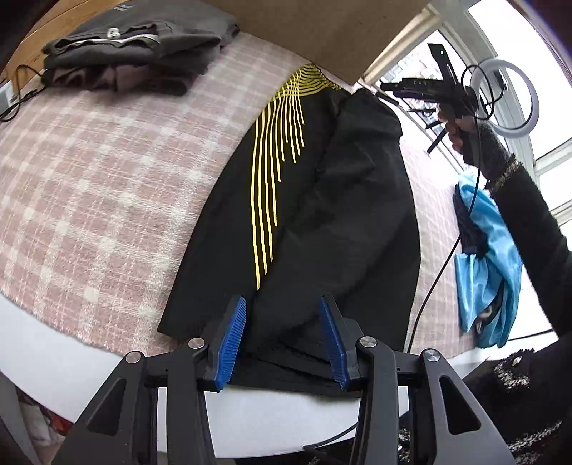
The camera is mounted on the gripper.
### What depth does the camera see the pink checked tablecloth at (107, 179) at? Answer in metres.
0.130 m

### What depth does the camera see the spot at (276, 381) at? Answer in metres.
0.148 m

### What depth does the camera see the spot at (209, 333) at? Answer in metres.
0.082 m

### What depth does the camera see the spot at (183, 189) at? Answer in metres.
0.165 m

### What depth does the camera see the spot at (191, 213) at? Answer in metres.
0.163 m

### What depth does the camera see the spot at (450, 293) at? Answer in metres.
0.336 m

